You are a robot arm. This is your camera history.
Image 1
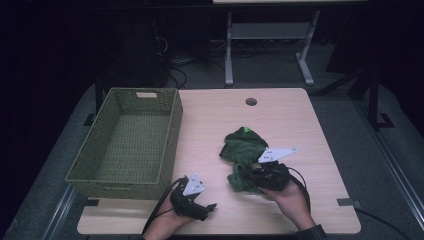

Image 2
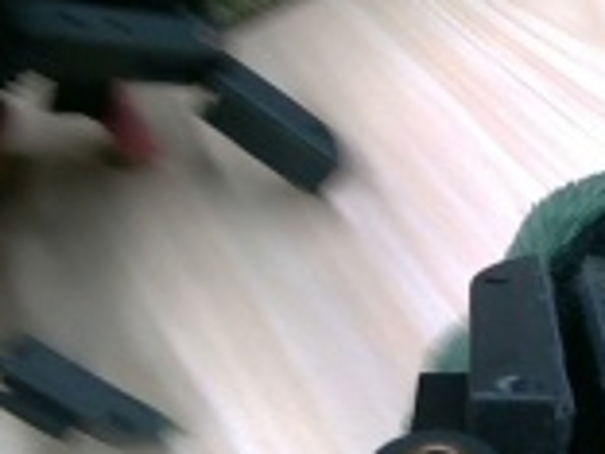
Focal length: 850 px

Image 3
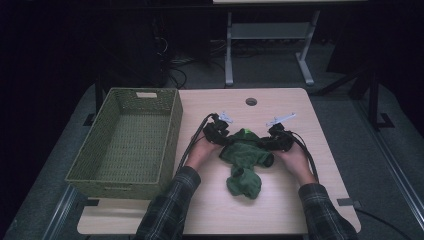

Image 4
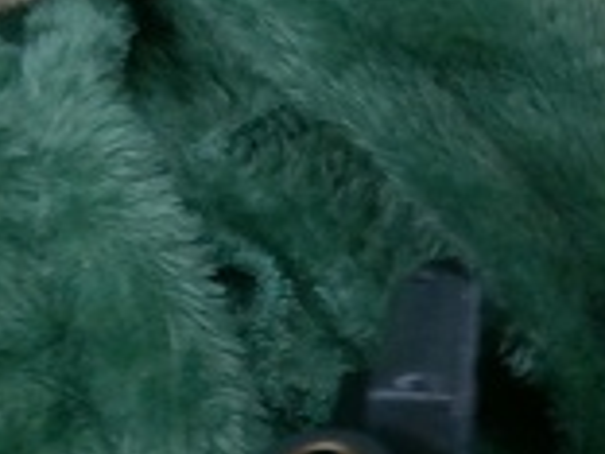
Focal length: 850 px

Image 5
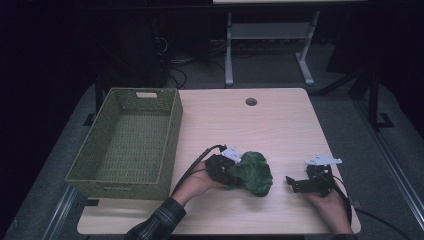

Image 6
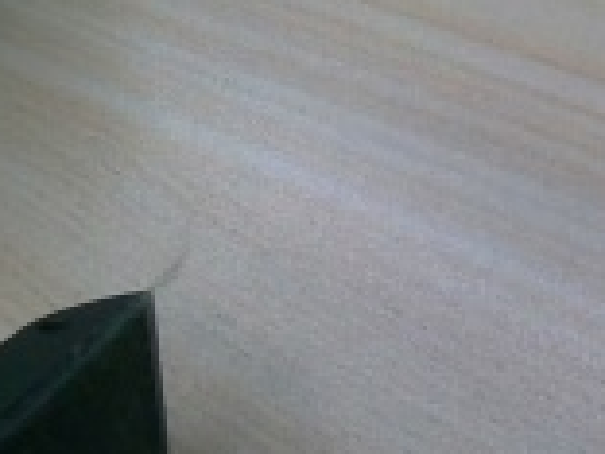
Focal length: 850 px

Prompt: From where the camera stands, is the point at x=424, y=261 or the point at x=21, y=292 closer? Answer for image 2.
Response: Closer: the point at x=424, y=261

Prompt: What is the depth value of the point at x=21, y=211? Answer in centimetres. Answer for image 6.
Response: Depth: 12 cm.

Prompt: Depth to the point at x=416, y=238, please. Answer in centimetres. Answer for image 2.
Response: 23 cm from the camera.

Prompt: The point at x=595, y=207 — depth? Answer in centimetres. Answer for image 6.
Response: About 11 cm.

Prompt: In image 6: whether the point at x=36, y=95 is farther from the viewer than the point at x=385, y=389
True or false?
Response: true

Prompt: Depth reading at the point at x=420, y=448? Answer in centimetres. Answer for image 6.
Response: Roughly 10 cm from the viewpoint.

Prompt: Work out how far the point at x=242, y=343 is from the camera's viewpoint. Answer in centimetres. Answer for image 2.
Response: Roughly 23 cm.

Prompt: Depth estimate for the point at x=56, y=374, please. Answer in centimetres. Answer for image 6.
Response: Close to 7 cm.

